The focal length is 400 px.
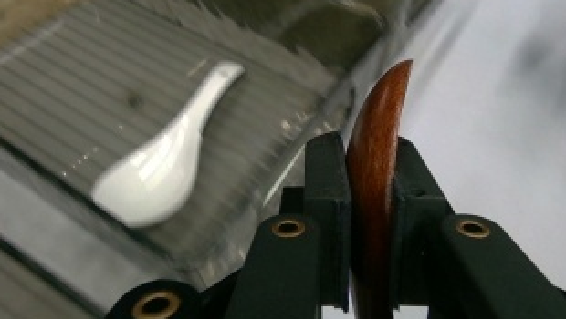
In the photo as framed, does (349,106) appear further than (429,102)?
No

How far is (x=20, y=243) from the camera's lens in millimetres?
209

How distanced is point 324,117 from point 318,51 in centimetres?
8.5

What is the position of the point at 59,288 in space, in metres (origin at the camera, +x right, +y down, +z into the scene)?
(-0.104, 0.060, 0.197)

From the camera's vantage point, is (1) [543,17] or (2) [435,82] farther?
(1) [543,17]

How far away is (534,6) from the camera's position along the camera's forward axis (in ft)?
1.09

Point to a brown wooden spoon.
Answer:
[378,148]

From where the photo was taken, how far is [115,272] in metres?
0.20

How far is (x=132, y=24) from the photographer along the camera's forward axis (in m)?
0.30

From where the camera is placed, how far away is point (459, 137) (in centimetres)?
25.1

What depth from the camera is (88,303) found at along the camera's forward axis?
7.63 inches

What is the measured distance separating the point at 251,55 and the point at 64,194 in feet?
0.56

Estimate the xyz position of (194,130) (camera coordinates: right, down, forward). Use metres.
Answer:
(-0.050, -0.017, 0.231)

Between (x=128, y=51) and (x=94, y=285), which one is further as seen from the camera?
(x=128, y=51)

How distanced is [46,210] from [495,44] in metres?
0.33

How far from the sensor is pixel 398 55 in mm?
291

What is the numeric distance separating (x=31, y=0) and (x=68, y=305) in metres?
0.23

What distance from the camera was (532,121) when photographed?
260 millimetres

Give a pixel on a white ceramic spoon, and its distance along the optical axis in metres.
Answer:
(161,164), 0.217 metres
